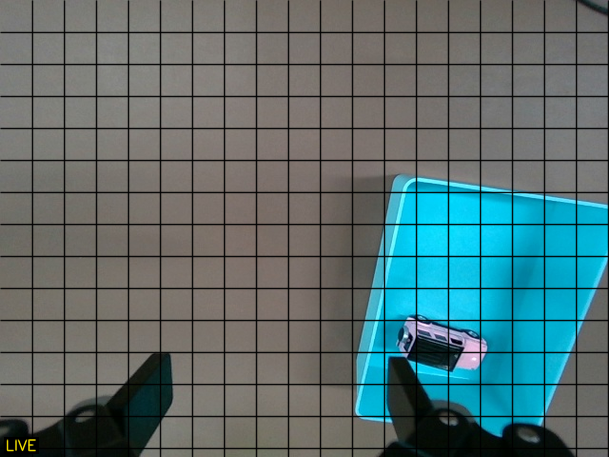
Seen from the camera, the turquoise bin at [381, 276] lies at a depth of 45.2 cm.
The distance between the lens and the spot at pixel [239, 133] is 48.2 cm.
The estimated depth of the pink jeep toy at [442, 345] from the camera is 50.6 cm.
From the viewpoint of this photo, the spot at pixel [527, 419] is 49.0 cm away.
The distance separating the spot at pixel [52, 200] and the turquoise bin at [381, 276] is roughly 46.6 cm.
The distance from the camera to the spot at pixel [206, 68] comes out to 46.1 cm.
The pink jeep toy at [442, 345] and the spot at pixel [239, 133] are 39.7 cm apart.
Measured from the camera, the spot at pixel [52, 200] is 51.7 cm away.
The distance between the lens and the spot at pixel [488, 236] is 50.9 cm.
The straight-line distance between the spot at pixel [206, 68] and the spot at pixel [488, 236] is 43.7 cm.
